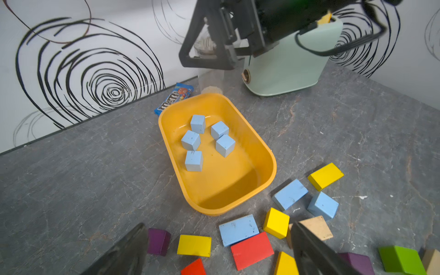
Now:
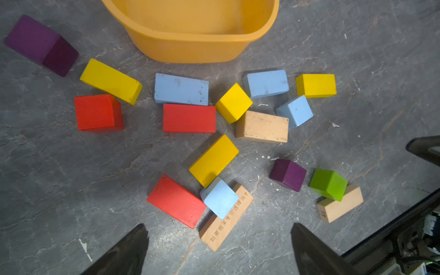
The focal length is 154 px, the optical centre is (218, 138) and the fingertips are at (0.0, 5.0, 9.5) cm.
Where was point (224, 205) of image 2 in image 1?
out of view
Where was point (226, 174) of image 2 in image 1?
out of view
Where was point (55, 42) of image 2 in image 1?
[164, 237]
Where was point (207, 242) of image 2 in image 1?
out of view
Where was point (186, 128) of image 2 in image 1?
[252, 260]
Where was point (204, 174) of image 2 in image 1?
out of view
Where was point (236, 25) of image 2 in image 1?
[252, 167]
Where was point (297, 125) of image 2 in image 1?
[332, 216]
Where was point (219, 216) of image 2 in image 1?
out of view
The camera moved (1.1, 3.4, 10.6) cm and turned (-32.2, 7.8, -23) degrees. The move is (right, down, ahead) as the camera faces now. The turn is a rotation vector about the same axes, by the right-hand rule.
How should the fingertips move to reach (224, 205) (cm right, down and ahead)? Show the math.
Match in image 1: out of view, so can't triangulate
Depth ≈ 16.7 cm
Right of the camera ≈ 0.6 cm
Down from the camera ≈ 6.8 cm
Offset = (right, down, depth) - fingertips = (0.6, 6.8, 16.7) - (0.0, 5.0, 9.5) = (0.6, 1.8, 7.2) cm
Would closing now pinch that exact spot? no
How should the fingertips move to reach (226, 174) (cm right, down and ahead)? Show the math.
Match in image 1: out of view, so can't triangulate
Depth ≈ 20.1 cm
Right of the camera ≈ 1.1 cm
Down from the camera ≈ 4.3 cm
Offset = (right, down, depth) - fingertips = (1.1, 4.3, 20.1) - (0.0, 5.0, 9.5) = (1.1, -0.7, 10.6) cm
Would closing now pinch that exact spot? no
